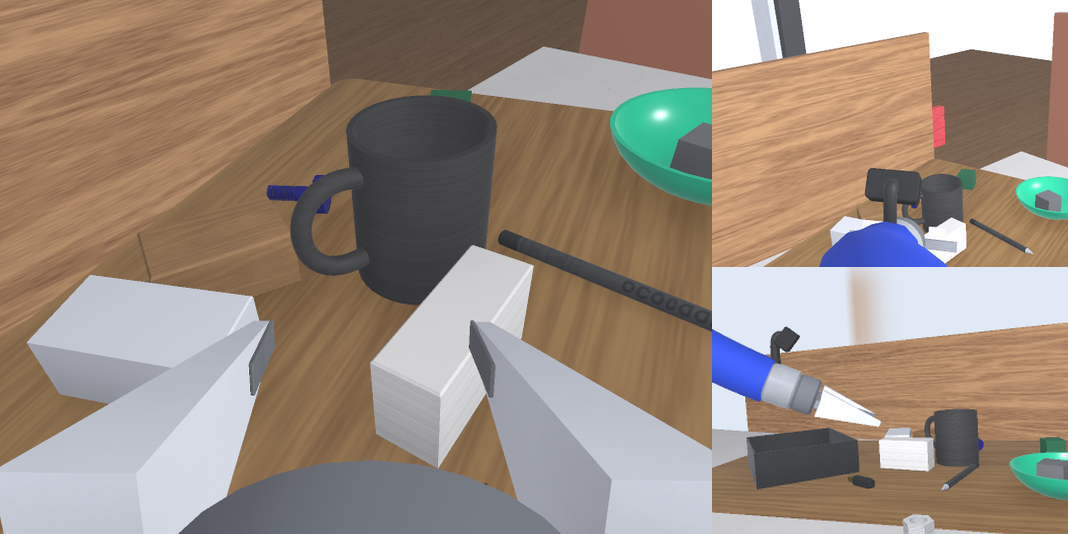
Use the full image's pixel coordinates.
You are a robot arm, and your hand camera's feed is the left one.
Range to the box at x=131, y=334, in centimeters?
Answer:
approximately 23.5 centimeters
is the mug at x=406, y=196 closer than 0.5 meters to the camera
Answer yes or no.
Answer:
yes
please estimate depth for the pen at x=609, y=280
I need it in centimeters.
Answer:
approximately 28.2 centimeters
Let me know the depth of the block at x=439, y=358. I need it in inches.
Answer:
approximately 7.9 inches
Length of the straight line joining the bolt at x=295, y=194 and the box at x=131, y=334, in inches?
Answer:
approximately 5.9 inches
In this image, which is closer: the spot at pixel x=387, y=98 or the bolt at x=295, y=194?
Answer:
the bolt at x=295, y=194
